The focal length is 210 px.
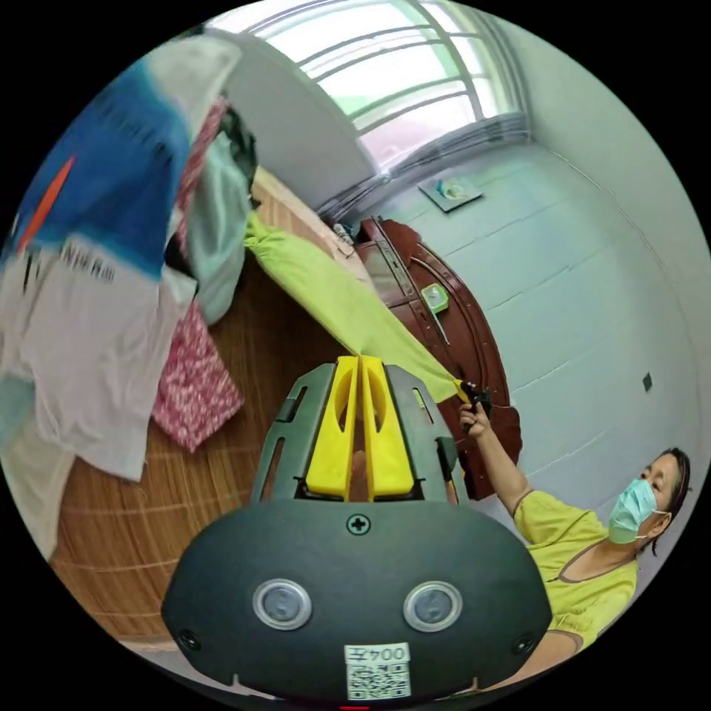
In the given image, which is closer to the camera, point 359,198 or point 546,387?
point 546,387

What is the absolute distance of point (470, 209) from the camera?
1.91 metres

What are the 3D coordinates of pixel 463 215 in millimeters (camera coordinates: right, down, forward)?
(1235, -1744, 1948)

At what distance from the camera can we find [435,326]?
1.64 meters

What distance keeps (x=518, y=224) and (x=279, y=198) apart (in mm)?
2406

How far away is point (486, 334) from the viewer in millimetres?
1572

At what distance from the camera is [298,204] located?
151.2 cm

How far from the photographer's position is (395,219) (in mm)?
2425

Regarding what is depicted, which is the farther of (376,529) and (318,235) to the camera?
(318,235)

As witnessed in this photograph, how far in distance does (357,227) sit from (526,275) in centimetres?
213.4

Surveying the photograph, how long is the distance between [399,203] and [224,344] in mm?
3086

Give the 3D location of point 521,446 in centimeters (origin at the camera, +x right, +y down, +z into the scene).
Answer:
(126.0, 65.9, 125.9)

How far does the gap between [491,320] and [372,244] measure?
1520 millimetres

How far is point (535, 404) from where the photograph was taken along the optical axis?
4.450 ft

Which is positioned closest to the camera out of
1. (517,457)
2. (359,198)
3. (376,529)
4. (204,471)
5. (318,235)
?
(376,529)

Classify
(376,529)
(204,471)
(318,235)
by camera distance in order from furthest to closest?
(318,235), (204,471), (376,529)

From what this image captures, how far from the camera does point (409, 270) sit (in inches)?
82.29

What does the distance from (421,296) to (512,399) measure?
120.7 centimetres

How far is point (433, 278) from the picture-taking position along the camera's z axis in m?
1.95

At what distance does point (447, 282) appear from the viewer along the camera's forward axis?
73.65 inches

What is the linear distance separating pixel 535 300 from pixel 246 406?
2.27 m

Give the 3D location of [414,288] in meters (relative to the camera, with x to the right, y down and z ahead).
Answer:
(0.500, -0.676, 1.815)

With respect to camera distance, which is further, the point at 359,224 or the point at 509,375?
the point at 359,224
